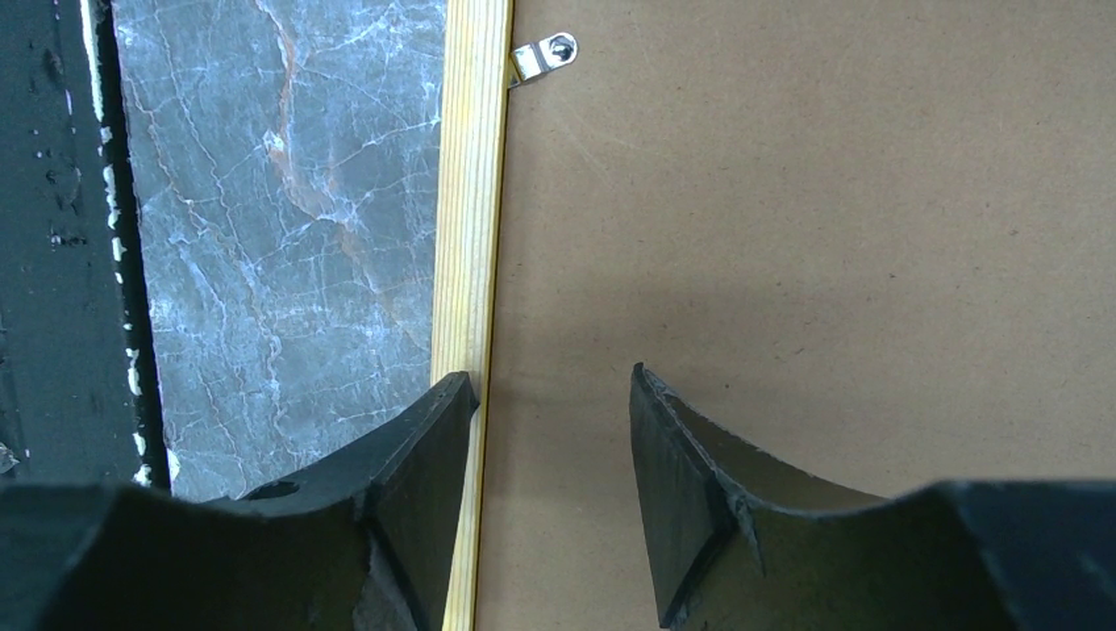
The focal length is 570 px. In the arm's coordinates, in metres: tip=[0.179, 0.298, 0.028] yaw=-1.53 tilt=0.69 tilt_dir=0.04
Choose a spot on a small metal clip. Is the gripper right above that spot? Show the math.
Small metal clip: at (544, 55)
Spot straight below the gripper: (549, 365)
Error right in the image ≈ -0.002 m
Error up in the image ≈ 0.083 m
Image right, in the arm's axes = (cos(yaw), sin(yaw)) = (cos(-1.53), sin(-1.53)) = (0.041, -0.999)
Image up, in the arm's axes = (-sin(yaw), cos(yaw)) = (0.999, 0.041)
Move = error right · image right + error up · image up = -0.002 · (0.041, -0.999) + 0.083 · (0.999, 0.041) = (0.083, 0.005) m
Goal = tip + move = (0.179, 0.298) + (0.083, 0.005) = (0.262, 0.303) m
Distance to move = √(0.083² + 0.005²) = 0.083 m
Lined up (within 0.02 m)? 0.083 ≥ 0.02, so no
